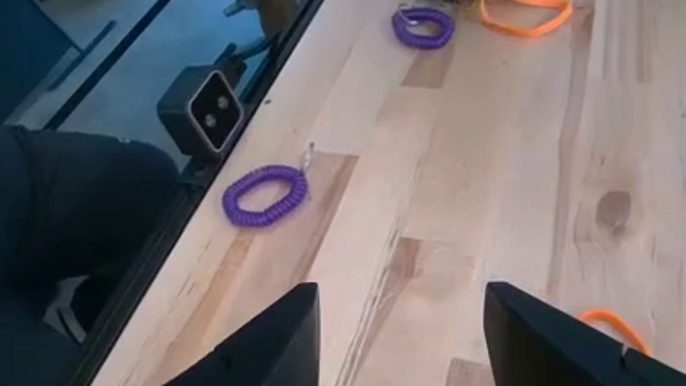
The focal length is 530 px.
Comparing the spot at (330,210) with the spot at (107,34), the object at greater depth is the spot at (107,34).
The nearer to the camera, of the spot at (192,51) and the spot at (73,192), is the spot at (73,192).
Measured point to point, the spot at (107,34) and the spot at (192,51) are 50.7 centimetres apart.
The estimated depth of the spot at (88,98) from the camera is 200.5 centimetres.
The range from the camera to the spot at (490,265) is 27.3 centimetres.
The camera sees the spot at (44,210) at a depth of 72.5 centimetres.
